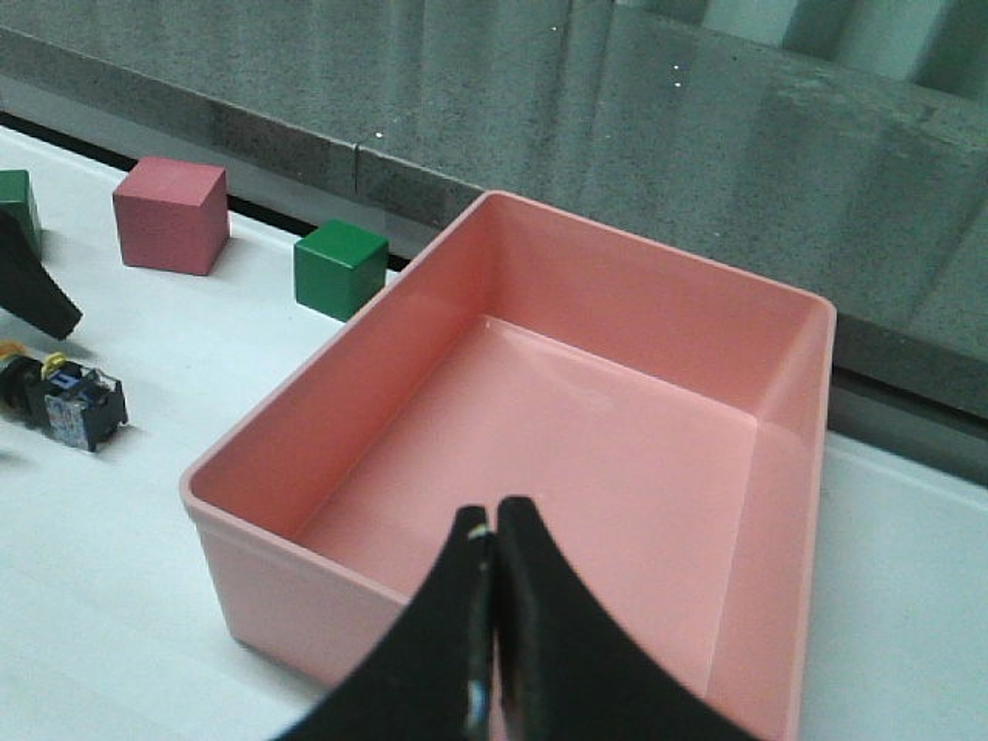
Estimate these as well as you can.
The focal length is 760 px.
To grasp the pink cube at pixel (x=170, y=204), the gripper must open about 3.2 inches.
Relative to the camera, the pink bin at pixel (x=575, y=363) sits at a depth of 21.7 inches.
